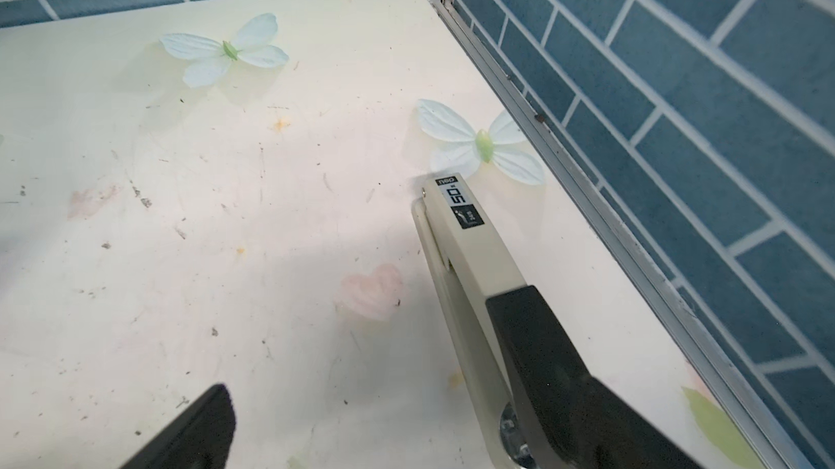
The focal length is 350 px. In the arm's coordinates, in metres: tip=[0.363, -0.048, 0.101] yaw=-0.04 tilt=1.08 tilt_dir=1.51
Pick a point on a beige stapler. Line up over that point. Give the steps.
Beige stapler: pixel (461, 251)
Going straight down, the gripper lands at: (388, 427)
Gap right in the picture ≈ 0.035 m
Gap up in the picture ≈ 0.067 m
Picture right, in the arm's axes = (cos(yaw), sin(yaw)) = (cos(-0.04), sin(-0.04)) = (0.999, -0.040)
Picture up, in the arm's axes = (-sin(yaw), cos(yaw)) = (0.040, 0.999)
Move = gap right · picture right + gap up · picture up = 0.035 · (0.999, -0.040) + 0.067 · (0.040, 0.999) = (0.038, 0.066) m
New position = tip + move = (0.363, -0.048) + (0.038, 0.066) = (0.401, 0.018) m
Distance to move = √(0.038² + 0.066²) = 0.076 m
Lined up already (within 0.02 m)? 0.076 ≥ 0.02, so no
